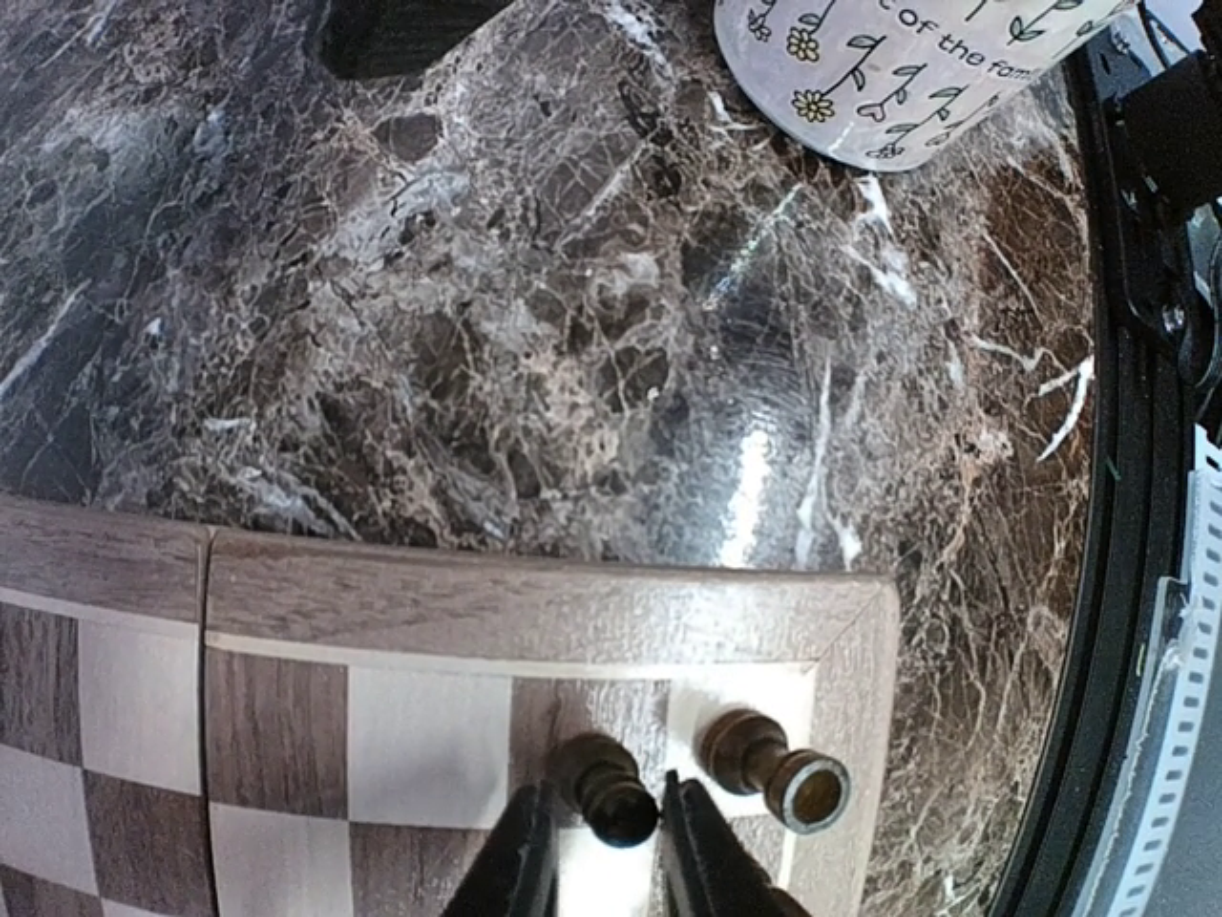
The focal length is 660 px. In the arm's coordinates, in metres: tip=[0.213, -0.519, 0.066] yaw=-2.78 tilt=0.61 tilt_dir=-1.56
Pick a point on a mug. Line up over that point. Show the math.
Mug: pixel (871, 81)
Where the gripper would land: (610, 808)
Gap right in the image ~ 0.071 m
Gap up in the image ~ 0.151 m
Image right, in the arm's axes = (cos(yaw), sin(yaw)) = (cos(-2.78), sin(-2.78)) = (-0.935, -0.354)
Image up, in the arm's axes = (-sin(yaw), cos(yaw)) = (0.354, -0.935)
Move = gap right * image right + gap up * image up = 0.071 * (-0.935, -0.354) + 0.151 * (0.354, -0.935) = (-0.013, -0.166) m
New position = tip + move = (0.213, -0.519) + (-0.013, -0.166) = (0.200, -0.685) m
Length of the move = sqrt((-0.013)**2 + (-0.166)**2) = 0.167 m
Lined up before the move (within 0.02 m)? 0.167 >= 0.02, so no
